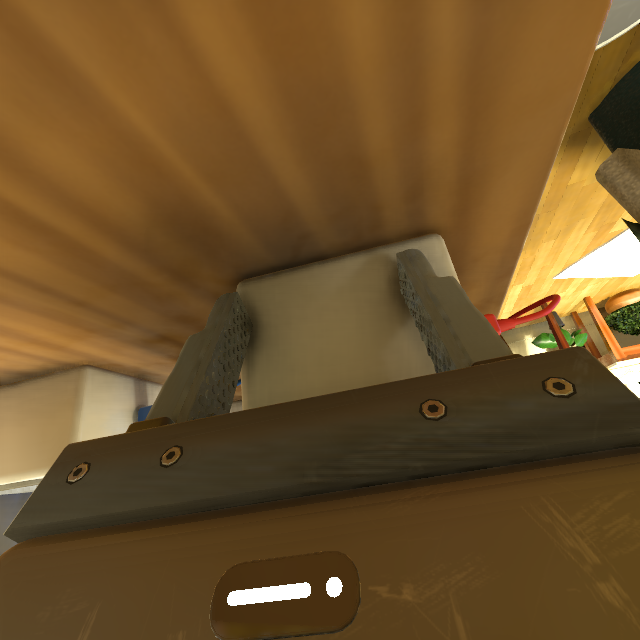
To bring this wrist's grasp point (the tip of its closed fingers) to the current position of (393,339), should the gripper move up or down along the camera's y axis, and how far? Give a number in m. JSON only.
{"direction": "down", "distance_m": 0.022}

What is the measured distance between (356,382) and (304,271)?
0.062 m

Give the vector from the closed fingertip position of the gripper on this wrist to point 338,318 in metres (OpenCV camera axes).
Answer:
(0.009, 0.013, 0.002)

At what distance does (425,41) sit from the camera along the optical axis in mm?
88

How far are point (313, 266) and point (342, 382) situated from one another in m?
0.061

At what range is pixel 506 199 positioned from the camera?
15.1 centimetres

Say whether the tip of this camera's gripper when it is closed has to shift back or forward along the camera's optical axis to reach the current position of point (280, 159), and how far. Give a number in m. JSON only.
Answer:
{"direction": "back", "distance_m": 0.038}

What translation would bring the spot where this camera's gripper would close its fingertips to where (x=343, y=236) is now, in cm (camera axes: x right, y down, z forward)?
(1.1, -2.6, 0.5)

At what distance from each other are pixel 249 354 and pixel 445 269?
0.327ft

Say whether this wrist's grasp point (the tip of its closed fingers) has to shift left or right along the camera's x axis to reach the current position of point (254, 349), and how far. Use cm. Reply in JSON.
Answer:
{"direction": "left", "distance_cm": 3.1}

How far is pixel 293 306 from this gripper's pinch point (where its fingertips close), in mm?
17

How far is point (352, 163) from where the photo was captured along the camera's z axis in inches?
4.72

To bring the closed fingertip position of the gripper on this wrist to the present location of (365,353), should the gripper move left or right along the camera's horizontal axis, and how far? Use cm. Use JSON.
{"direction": "right", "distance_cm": 2.0}

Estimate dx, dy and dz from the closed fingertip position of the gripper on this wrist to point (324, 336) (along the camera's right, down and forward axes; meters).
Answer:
(0.002, 0.021, 0.000)

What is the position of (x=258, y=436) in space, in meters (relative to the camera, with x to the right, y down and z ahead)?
(-0.012, 0.022, 0.063)

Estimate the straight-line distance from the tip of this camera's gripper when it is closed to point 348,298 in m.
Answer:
0.015

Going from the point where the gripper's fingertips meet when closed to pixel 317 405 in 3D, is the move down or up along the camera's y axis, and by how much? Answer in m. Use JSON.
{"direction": "down", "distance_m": 0.030}

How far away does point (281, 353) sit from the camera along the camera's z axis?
0.154m

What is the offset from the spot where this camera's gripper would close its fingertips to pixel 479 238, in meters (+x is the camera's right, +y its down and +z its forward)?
(0.085, -0.030, 0.024)

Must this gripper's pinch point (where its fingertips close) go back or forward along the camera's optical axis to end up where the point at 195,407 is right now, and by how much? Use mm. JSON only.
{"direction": "back", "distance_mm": 56}
